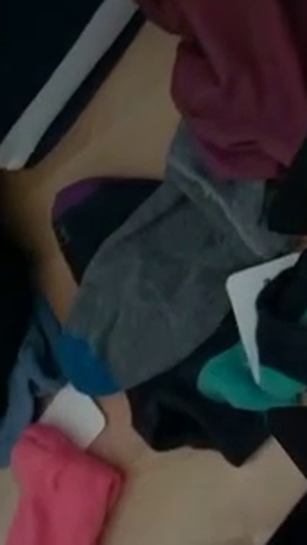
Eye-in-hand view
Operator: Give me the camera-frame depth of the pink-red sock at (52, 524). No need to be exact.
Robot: about 12 in
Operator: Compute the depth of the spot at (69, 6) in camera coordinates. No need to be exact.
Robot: about 11 in
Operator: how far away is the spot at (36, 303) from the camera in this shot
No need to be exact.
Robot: about 13 in
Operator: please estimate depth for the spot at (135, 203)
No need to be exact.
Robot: about 12 in
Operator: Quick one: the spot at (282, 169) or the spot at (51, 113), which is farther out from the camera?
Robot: the spot at (51, 113)
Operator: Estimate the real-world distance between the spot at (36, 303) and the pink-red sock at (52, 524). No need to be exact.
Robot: about 5 in
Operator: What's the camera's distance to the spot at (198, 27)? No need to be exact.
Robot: about 10 in
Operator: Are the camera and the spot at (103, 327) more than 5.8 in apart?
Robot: yes
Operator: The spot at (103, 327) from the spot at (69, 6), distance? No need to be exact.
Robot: about 6 in
